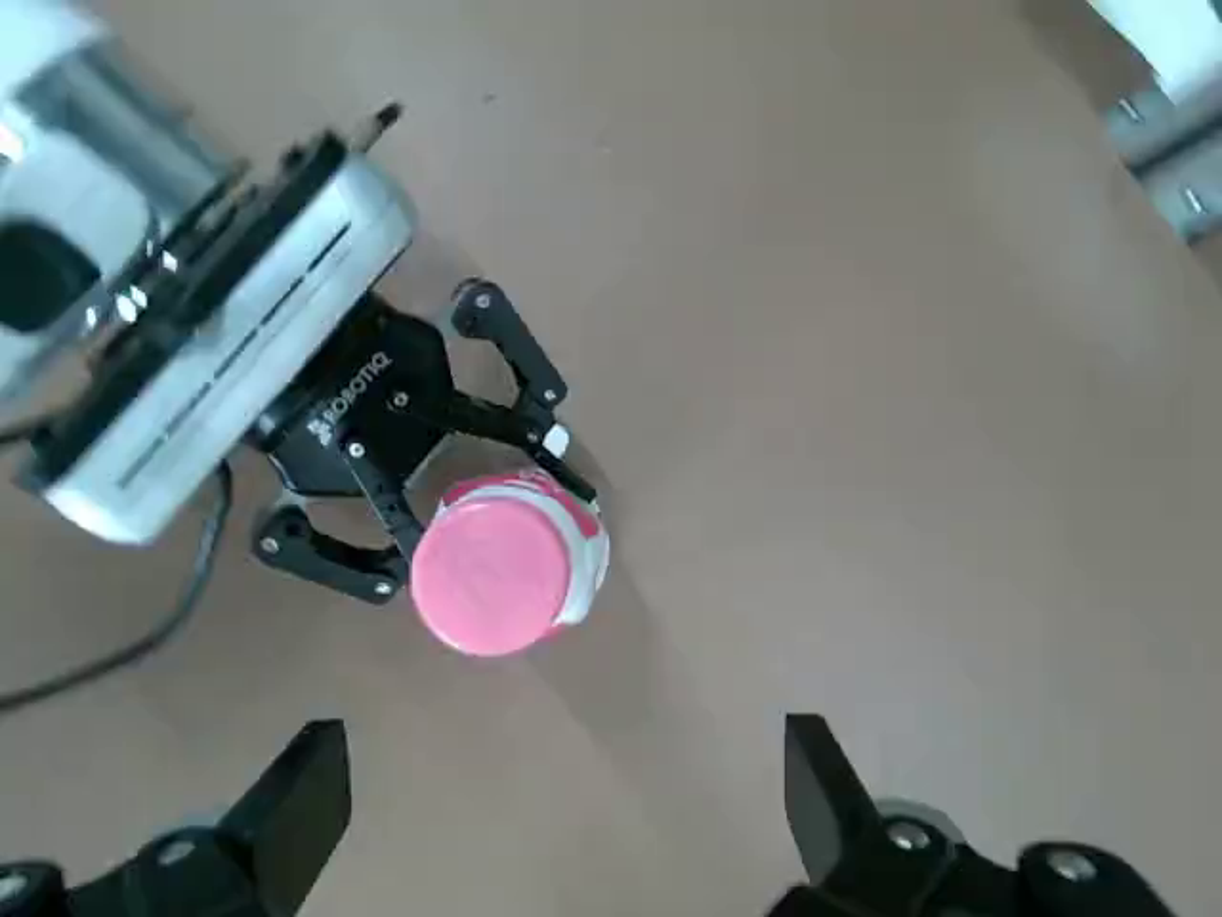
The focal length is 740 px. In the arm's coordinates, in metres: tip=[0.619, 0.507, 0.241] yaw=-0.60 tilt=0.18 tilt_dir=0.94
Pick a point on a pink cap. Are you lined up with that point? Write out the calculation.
Pink cap: at (489, 564)
Where the gripper would land: (596, 593)
Gap right in the picture ≈ -0.023 m
Gap up in the picture ≈ 0.030 m
Picture right, in the arm's axes = (cos(yaw), sin(yaw)) = (cos(-0.60), sin(-0.60)) = (0.825, -0.565)
Picture up, in the arm's axes = (-sin(yaw), cos(yaw)) = (0.565, 0.825)
Move = gap right × picture right + gap up × picture up = -0.023 × (0.825, -0.565) + 0.030 × (0.565, 0.825) = (-0.002, 0.038) m
Goal = tip + move = (0.619, 0.507) + (-0.002, 0.038) = (0.617, 0.545) m
Distance to move = √((-0.002)² + 0.038²) = 0.038 m
Lined up (within 0.02 m)? 0.038 ≥ 0.02, so no
